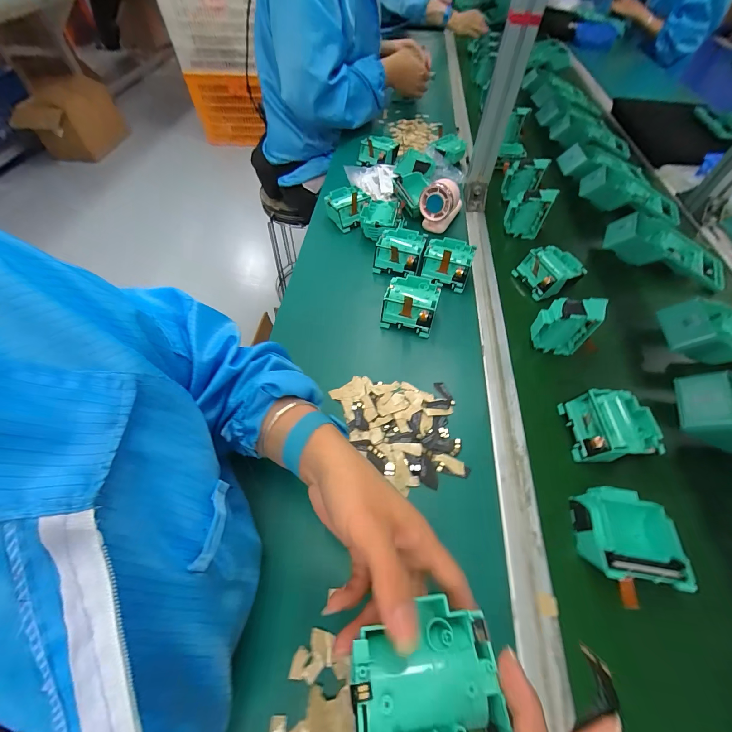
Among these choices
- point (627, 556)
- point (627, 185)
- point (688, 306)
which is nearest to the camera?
point (627, 556)

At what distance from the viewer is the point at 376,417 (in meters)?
0.386

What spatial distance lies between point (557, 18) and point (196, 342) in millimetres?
2216

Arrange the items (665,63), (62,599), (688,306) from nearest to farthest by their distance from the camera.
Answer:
(62,599), (688,306), (665,63)

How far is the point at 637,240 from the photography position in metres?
0.536

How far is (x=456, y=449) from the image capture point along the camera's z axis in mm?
368

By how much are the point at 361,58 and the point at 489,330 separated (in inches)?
28.42

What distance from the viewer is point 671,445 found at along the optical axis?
1.262ft

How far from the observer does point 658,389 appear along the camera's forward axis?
1.439 ft

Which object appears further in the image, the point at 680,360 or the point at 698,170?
the point at 698,170

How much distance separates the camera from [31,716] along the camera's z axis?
0.117 meters

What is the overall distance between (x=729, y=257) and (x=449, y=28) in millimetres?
1341

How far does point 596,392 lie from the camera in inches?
14.86

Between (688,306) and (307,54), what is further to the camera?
(307,54)

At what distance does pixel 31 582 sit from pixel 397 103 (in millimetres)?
1162

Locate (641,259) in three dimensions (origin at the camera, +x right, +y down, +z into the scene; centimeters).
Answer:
(47.4, -18.4, 55.6)

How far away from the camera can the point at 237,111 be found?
6.937ft

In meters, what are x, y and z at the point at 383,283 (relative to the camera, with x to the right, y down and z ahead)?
(0.029, -0.137, 0.535)

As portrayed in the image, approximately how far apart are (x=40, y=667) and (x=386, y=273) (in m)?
0.512

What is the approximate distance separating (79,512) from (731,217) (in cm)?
105.3

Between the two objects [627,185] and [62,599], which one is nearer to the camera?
[62,599]

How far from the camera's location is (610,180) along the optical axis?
63.0cm

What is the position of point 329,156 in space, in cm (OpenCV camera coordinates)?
(-10.1, -57.6, 89.0)
